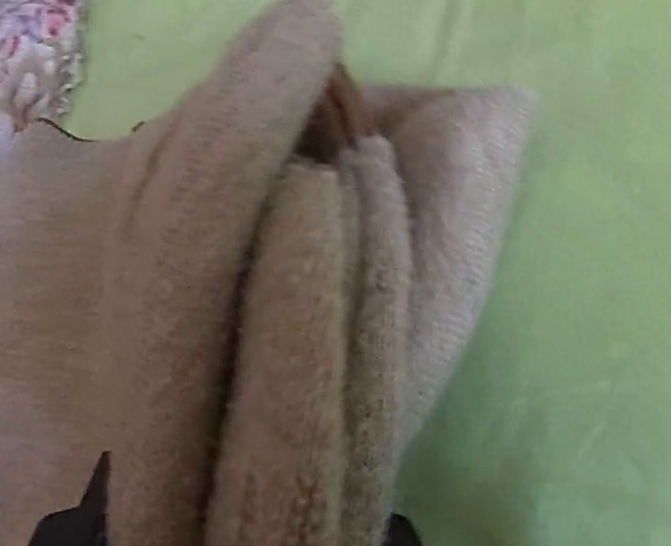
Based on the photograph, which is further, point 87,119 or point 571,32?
point 87,119

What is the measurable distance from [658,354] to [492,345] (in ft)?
0.125

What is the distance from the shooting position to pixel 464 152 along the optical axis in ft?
0.378

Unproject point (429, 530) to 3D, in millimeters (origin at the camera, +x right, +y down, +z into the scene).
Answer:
(22, 53, 107)

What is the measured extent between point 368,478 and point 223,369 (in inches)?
1.15

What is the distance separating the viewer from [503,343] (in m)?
0.119

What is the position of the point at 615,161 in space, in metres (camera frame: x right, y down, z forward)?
(0.069, -0.028, 0.123)

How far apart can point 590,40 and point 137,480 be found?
0.162 m

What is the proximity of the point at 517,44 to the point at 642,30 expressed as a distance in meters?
0.044

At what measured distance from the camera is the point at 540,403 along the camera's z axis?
0.108 metres

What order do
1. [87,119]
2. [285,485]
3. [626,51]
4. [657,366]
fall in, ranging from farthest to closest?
[87,119], [626,51], [657,366], [285,485]

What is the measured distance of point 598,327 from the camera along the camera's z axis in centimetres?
10.8

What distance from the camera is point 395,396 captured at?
0.268 feet

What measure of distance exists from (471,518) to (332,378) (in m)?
0.050

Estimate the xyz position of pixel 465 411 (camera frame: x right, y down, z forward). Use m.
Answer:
(0.029, 0.029, 0.117)

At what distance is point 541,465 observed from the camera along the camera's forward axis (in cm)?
10.1

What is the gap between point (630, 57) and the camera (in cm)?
13.2

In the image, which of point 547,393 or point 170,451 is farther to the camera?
point 547,393

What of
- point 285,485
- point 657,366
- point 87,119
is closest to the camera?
point 285,485

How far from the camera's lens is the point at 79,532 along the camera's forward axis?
8.0cm

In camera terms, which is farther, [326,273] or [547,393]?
[547,393]

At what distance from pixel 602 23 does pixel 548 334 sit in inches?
3.87

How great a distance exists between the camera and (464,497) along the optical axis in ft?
0.351
